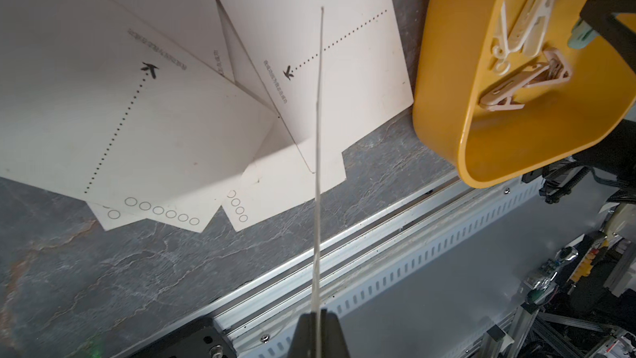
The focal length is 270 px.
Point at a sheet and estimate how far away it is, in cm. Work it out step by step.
Pixel: (71, 104)
Edges: (57, 192), (113, 2)
Size in pixels = sqrt((113 - 57)^2 + (192 - 2)^2) = 198 px
Actual size: about 9.8 cm
Distance from the camera = focal length * actual size / size in pixels = 270 * 9.8 / 198 = 13.4 cm
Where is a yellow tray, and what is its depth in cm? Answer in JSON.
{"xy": [499, 145], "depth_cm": 24.9}
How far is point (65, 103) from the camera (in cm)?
13.2
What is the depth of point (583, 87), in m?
0.289
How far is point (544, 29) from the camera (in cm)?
24.1
